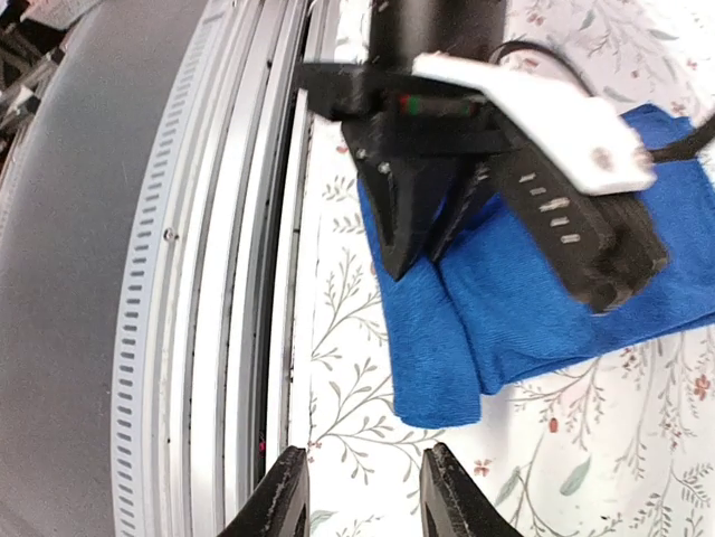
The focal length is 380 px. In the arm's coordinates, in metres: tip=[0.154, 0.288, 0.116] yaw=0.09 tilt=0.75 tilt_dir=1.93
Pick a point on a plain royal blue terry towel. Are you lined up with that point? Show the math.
Plain royal blue terry towel: pixel (485, 319)
Going straight down, the gripper lands at: (403, 424)
Gap right in the image ≈ 0.039 m
Gap up in the image ≈ 0.047 m
Image right, in the arm's axes = (cos(yaw), sin(yaw)) = (cos(0.09), sin(0.09)) = (0.996, 0.090)
Image up, in the arm's axes = (-sin(yaw), cos(yaw)) = (-0.090, 0.996)
Move = gap right × image right + gap up × image up = 0.039 × (0.996, 0.090) + 0.047 × (-0.090, 0.996) = (0.035, 0.050) m
New position = tip + move = (0.154, 0.288) + (0.035, 0.050) = (0.189, 0.338) m
Length of the move = √(0.035² + 0.050²) = 0.061 m
Lined up (within 0.02 m)? 0.061 ≥ 0.02, so no
